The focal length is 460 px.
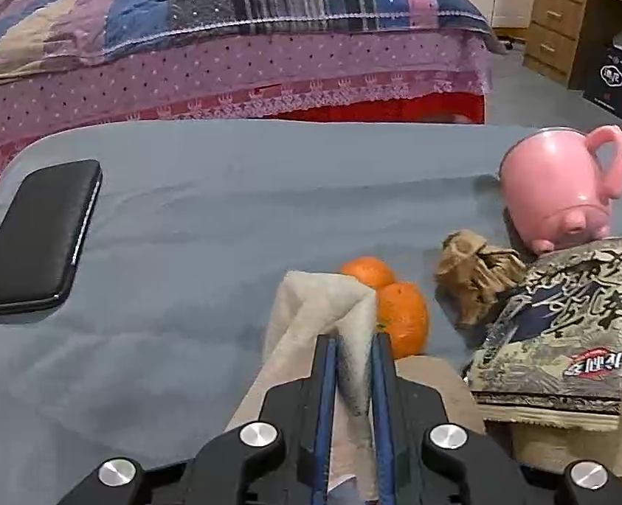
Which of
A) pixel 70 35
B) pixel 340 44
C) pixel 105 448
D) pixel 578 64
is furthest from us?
pixel 578 64

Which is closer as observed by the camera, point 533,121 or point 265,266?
point 265,266

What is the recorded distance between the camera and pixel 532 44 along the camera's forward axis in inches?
83.91

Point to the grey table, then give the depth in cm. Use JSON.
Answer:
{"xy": [205, 225], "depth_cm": 31.3}

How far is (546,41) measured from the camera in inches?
79.58

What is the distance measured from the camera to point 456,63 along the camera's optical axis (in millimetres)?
1151

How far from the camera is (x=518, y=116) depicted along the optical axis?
1680mm

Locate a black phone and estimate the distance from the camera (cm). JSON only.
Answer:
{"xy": [39, 237], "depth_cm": 29.1}

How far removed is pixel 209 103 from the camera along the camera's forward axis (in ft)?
3.43

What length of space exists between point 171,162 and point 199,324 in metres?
0.18

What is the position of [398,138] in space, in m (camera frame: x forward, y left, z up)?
(0.396, -0.077, 0.103)

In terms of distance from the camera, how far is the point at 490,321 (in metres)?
0.25

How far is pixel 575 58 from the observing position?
6.160 feet

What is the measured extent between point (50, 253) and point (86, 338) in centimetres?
7.8

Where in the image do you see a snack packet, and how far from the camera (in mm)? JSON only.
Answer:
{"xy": [567, 329], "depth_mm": 188}

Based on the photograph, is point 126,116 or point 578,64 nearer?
point 126,116

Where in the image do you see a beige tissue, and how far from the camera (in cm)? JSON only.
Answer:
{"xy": [316, 314], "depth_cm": 13.8}

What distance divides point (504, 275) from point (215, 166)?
0.24m

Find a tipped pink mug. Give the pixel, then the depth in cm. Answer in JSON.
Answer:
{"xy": [563, 189], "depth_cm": 25.5}

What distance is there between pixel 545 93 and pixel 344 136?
1999 millimetres

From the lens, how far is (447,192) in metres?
0.33

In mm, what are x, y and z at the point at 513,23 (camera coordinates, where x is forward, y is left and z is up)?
(2600, -1349, 1557)
